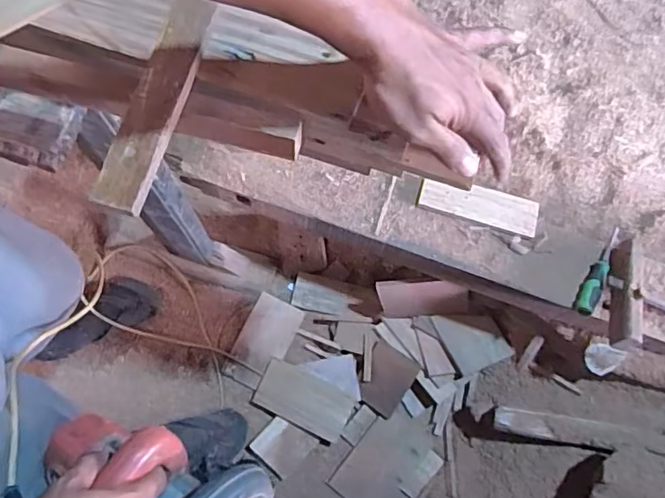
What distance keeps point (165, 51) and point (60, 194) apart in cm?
102.1

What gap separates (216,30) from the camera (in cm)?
49.4

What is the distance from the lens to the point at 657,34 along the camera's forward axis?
1478 millimetres

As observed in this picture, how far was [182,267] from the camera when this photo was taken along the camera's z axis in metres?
1.29

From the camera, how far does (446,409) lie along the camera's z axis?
3.858 feet

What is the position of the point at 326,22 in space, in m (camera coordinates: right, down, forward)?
(-0.004, -0.145, 0.361)

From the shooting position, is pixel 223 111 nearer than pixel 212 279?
Yes

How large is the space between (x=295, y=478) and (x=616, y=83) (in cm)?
124.9

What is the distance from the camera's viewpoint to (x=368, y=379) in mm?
1179

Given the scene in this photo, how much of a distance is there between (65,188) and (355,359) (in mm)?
825

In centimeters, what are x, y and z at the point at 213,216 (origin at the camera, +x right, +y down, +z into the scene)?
(-29.0, -7.8, 133.7)

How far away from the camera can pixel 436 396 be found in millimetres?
1125

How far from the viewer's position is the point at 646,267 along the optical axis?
0.97 m

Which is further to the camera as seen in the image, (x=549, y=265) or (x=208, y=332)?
(x=208, y=332)

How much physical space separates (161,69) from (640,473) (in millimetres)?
956

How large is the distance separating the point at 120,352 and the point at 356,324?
21.09 inches

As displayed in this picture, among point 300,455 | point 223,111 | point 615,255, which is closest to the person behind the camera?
point 223,111

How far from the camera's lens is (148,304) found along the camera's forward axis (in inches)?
49.18

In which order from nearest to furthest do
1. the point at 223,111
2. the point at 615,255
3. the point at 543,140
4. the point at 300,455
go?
1. the point at 223,111
2. the point at 615,255
3. the point at 300,455
4. the point at 543,140

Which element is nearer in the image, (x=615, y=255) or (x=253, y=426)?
(x=615, y=255)

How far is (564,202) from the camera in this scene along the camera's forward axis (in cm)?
132.5

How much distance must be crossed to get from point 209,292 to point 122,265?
0.21m

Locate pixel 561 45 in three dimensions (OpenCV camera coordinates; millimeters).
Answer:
(602, -535, 1486)
